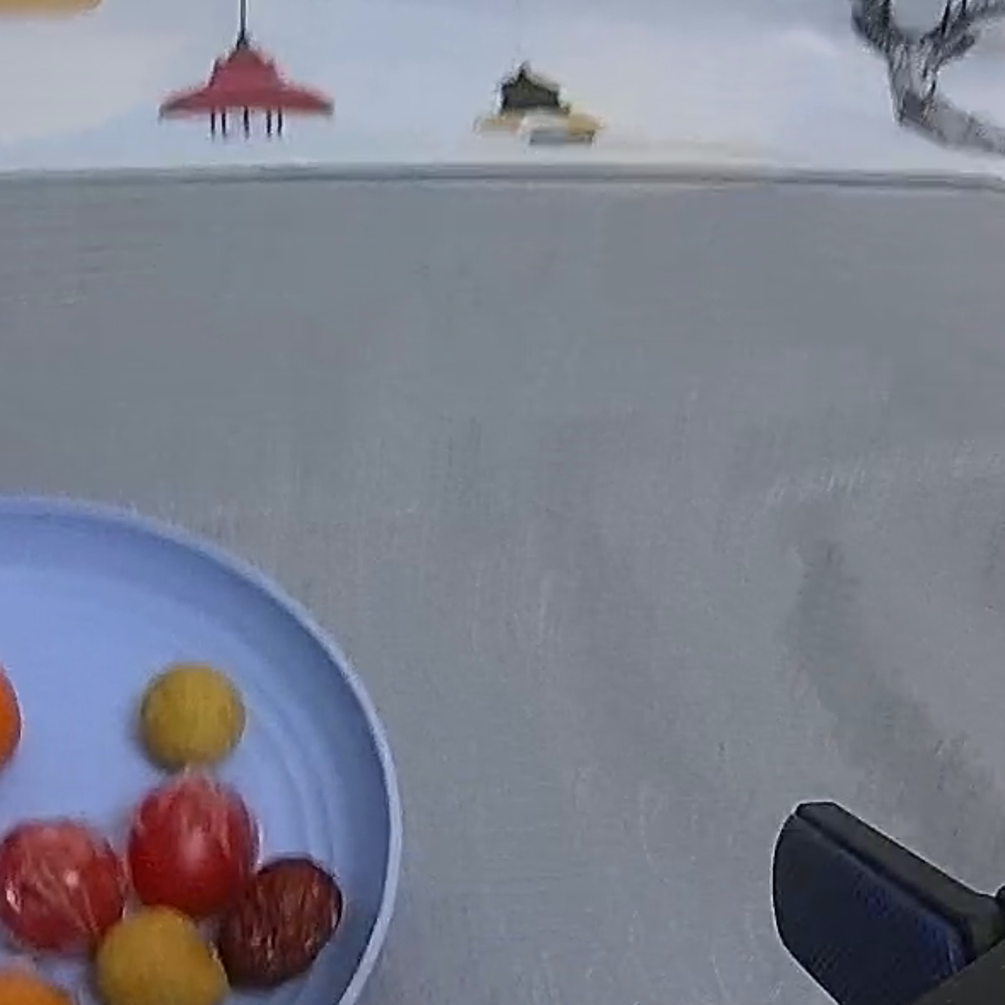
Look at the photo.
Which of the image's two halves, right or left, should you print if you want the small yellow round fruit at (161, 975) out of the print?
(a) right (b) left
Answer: a
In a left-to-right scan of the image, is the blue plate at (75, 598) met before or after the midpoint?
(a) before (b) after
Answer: a
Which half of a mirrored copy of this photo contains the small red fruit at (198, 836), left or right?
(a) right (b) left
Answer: a
